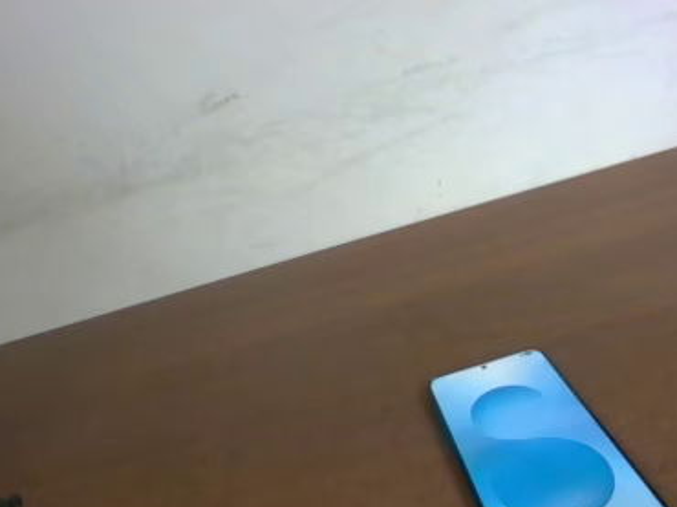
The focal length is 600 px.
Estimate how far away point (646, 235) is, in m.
0.469
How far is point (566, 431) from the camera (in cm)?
31.1
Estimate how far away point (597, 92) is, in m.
0.560
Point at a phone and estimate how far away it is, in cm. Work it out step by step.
Location: (553, 473)
Edges: (479, 500), (614, 443)
Size in the image = √((614 − 479)² + (500 − 443)²) = 147 px
True size ≈ 7.4 cm
Distance = focal length × true size / size in the image = 600 × 7.4 / 147 = 30.2 cm
